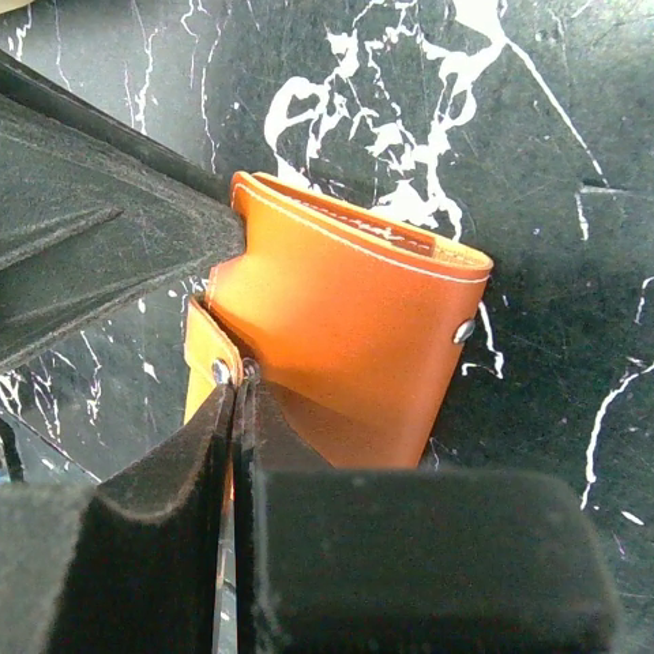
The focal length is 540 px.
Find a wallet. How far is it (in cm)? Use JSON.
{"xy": [349, 303], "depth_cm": 12.6}
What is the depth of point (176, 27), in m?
0.15
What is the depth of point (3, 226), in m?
0.12
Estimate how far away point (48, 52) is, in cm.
18.9
